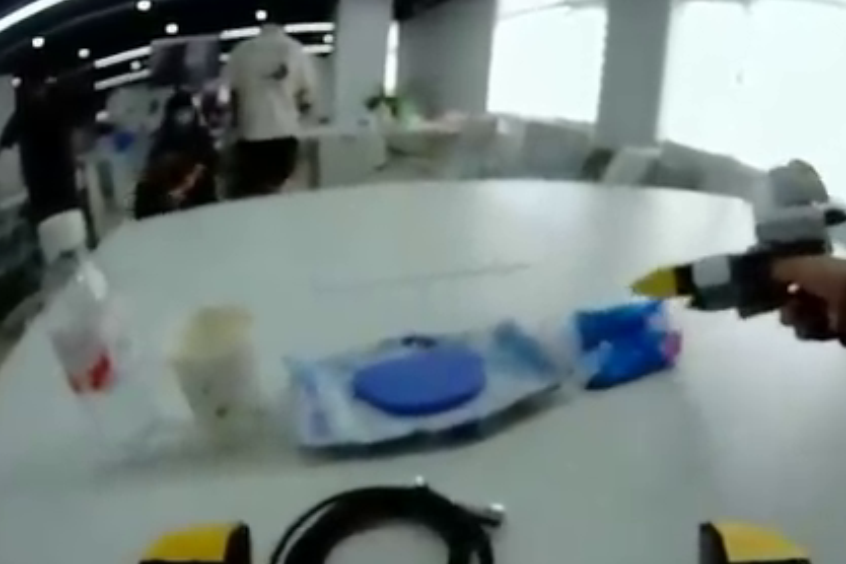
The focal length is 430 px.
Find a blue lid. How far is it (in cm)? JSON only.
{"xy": [414, 382], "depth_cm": 32.8}
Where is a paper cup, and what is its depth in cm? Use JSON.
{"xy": [218, 364], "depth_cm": 23.0}
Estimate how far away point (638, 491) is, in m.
0.26
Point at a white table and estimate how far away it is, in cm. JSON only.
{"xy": [617, 479], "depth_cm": 27.2}
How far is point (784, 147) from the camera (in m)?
1.73
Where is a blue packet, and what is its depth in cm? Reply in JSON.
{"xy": [627, 341], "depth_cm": 39.7}
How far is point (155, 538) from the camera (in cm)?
19.0
